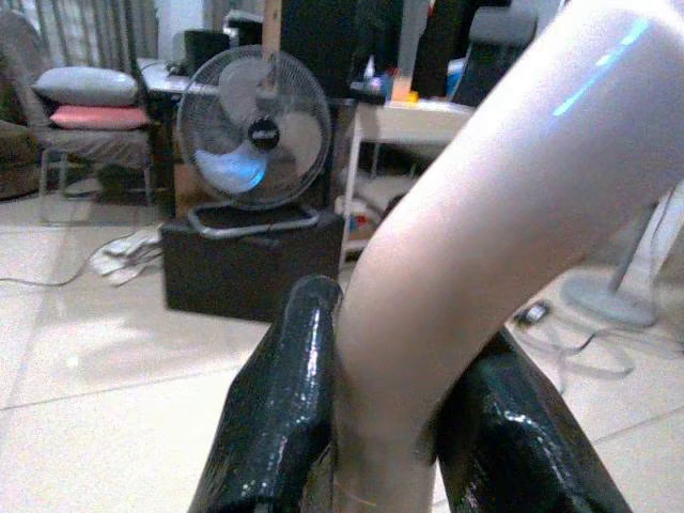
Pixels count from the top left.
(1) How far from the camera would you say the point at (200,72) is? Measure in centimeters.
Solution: 104 centimeters.
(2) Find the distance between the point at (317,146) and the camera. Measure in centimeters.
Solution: 125 centimeters.
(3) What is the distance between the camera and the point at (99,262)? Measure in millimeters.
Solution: 1465 millimeters.
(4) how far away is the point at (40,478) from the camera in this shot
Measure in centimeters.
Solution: 84 centimeters.
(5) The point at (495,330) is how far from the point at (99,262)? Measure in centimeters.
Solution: 164 centimeters.
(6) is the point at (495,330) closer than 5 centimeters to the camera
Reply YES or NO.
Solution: NO.
